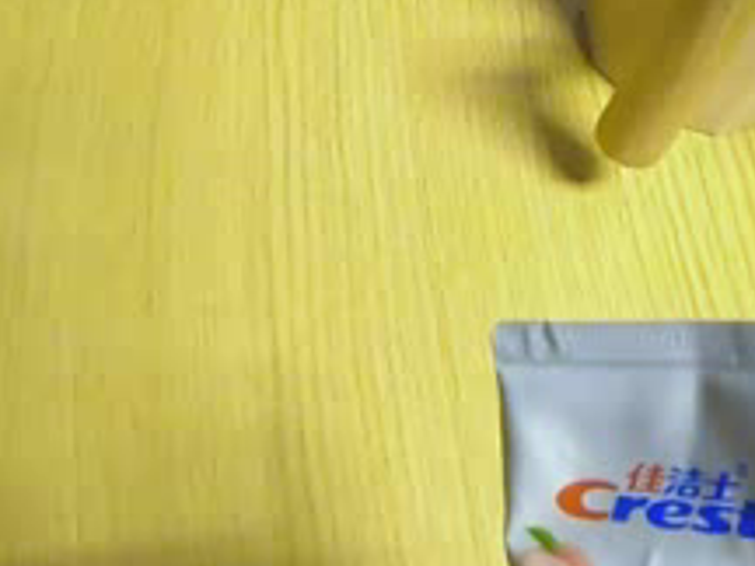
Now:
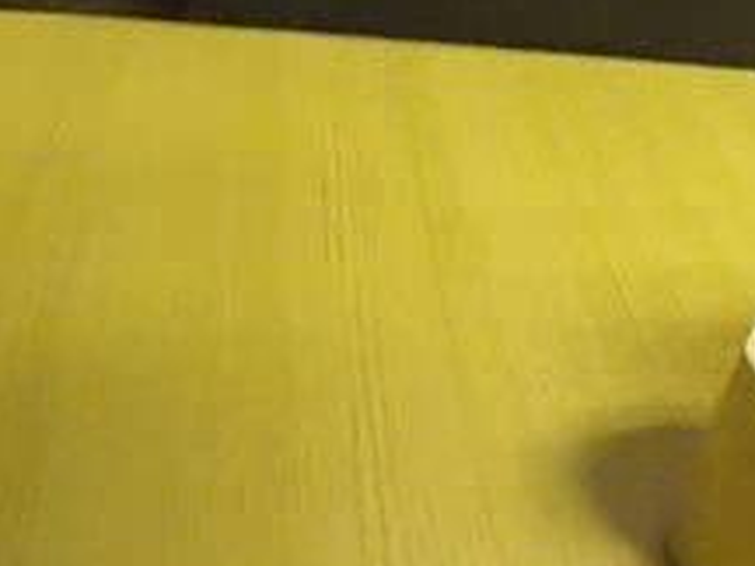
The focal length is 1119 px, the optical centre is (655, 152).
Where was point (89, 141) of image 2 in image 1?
out of view
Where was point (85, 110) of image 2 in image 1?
out of view
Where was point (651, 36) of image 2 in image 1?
out of view
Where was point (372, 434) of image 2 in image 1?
out of view
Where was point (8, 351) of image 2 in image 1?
out of view
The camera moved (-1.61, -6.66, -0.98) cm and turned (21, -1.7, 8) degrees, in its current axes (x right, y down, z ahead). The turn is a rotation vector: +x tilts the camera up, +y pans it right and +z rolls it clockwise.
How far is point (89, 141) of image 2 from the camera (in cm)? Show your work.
In image 1: out of view, so can't triangulate
Depth ≈ 48.1 cm
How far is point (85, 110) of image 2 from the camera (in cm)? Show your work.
In image 1: out of view, so can't triangulate
Depth ≈ 50.4 cm
